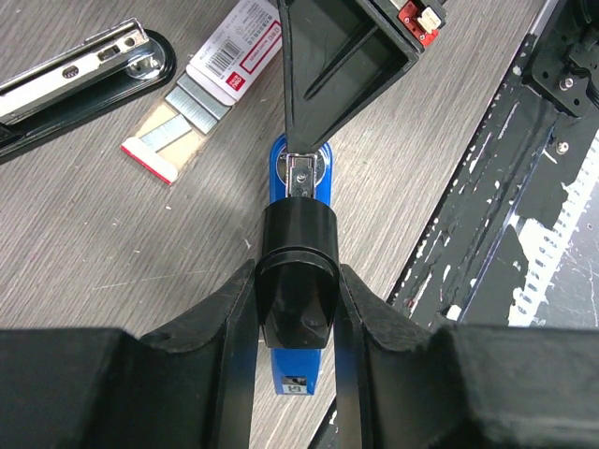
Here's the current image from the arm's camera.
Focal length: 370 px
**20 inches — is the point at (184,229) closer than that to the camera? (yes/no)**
Yes

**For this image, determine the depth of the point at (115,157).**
Looks like 9.3 inches.

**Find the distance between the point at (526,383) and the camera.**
Depth: 1.3 inches.

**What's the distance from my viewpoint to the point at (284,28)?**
About 6.4 inches from the camera.

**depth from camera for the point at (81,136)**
9.1 inches.

